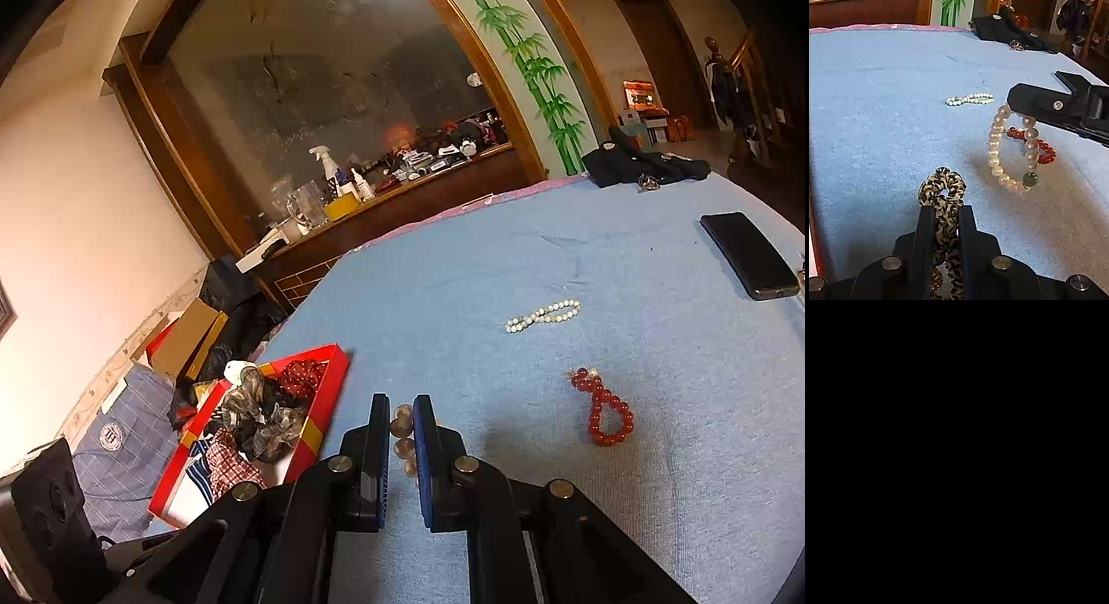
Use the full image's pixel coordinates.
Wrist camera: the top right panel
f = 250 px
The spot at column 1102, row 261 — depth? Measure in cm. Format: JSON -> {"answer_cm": 19}
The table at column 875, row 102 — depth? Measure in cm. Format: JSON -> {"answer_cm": 33}
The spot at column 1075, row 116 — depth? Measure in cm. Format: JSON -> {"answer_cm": 12}
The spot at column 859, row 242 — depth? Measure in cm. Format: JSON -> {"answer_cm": 18}
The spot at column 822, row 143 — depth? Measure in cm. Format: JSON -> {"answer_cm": 25}
